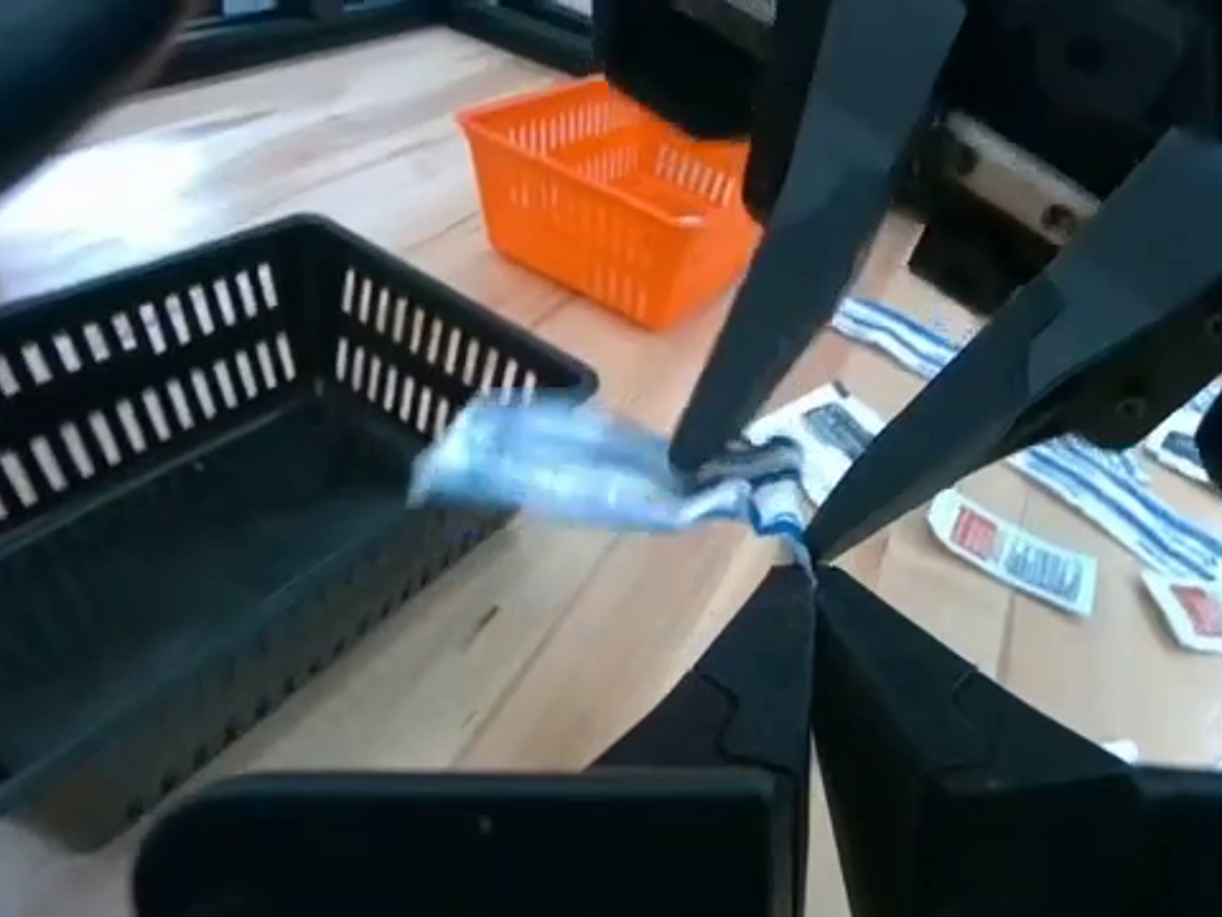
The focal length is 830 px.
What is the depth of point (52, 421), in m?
0.209
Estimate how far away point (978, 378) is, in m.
0.124
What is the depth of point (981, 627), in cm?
27.1
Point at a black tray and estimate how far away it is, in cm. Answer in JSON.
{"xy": [179, 416], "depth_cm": 23.9}
